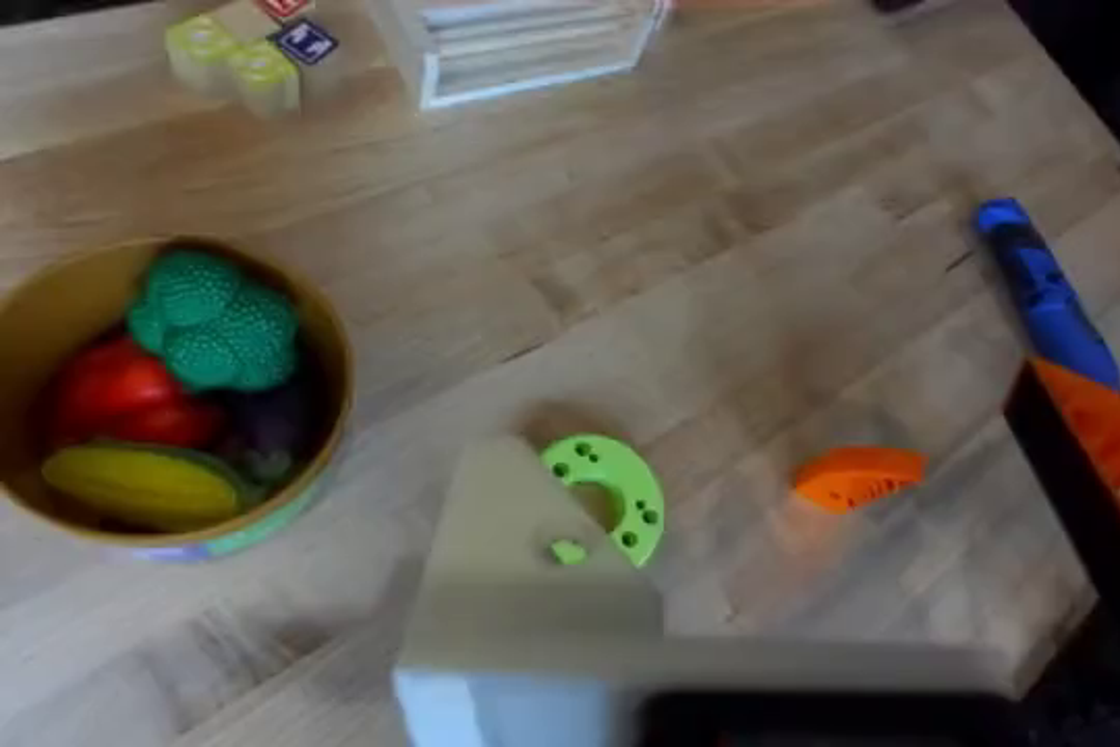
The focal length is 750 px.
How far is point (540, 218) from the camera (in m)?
0.568
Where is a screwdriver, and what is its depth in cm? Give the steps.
Location: (1046, 295)
Edge pixels: (1017, 316), (1071, 284)
Size in the image = sqrt((1071 - 1017)^2 + (316 - 284)^2) = 63 px
Physical size: about 5.6 cm
Depth = focal length * physical size / size in the image = 750 * 5.6 / 63 = 66.7 cm
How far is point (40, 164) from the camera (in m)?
0.453
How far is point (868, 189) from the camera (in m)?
0.726
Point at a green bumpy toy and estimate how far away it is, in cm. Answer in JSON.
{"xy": [208, 318], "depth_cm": 33.9}
